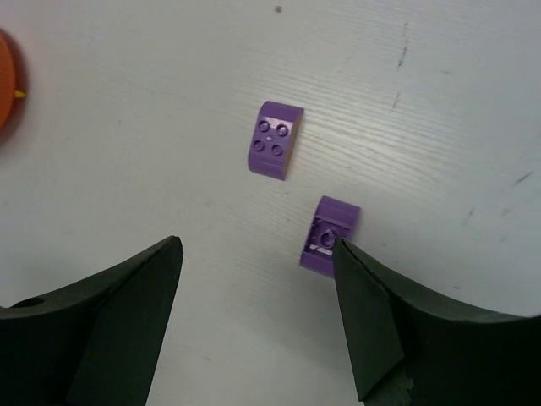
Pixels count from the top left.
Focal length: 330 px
What's the span of the purple lego at pixel 279,120 along its longest direction? Reply in plain English. It comes to about 6.0 cm.
To grasp the purple lego at pixel 279,120, what opening width is needed? Reply in plain English. Around 3.4 cm across.
